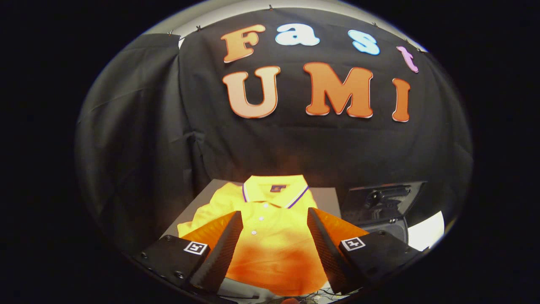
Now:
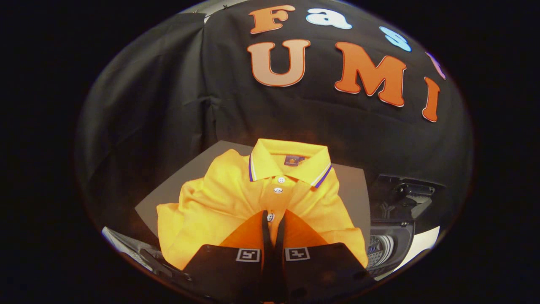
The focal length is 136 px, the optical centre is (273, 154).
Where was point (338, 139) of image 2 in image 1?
[316, 158]
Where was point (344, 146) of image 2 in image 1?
[322, 163]
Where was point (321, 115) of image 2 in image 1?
[297, 140]
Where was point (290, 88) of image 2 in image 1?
[266, 118]
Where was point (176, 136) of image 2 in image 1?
[170, 172]
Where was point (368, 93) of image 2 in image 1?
[338, 112]
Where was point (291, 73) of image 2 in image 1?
[265, 103]
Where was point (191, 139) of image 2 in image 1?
[183, 173]
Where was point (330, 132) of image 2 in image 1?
[308, 153]
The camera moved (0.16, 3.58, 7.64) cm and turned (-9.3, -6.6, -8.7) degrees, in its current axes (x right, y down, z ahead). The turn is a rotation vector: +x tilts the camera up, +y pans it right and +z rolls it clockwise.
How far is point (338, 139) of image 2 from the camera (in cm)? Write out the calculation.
Same point in image 1: (316, 158)
Lens distortion: too large to triangulate
Depth by eye ~ 62.6 cm
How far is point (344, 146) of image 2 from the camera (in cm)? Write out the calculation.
Same point in image 1: (322, 163)
Lens distortion: too large to triangulate
Depth by eye ~ 63.2 cm
